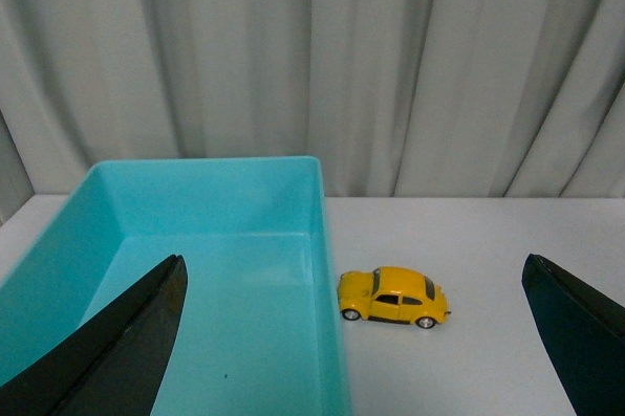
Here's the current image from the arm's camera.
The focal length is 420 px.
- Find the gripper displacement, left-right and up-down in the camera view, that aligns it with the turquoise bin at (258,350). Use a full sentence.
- Aiming the tool tip at the turquoise bin at (258,350) without moving forward requires 2.1 inches left and 9.8 inches down.
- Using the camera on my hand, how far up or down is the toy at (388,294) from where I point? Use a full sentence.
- In end-effector coordinates, the vertical delta from the gripper's pointing axis to the toy at (388,294) is 8.6 inches down.
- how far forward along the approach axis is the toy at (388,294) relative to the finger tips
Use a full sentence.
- In the gripper's forward direction, the gap from the tips to the toy at (388,294) measures 7.7 inches.
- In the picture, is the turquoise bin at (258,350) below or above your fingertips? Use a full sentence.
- In the picture, the turquoise bin at (258,350) is below the fingertips.
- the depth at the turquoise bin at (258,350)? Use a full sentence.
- Looking through the camera, the turquoise bin at (258,350) is about 14.4 inches away.
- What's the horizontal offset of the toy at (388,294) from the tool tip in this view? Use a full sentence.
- The left/right displacement of the toy at (388,294) relative to the tool tip is 2.5 inches right.
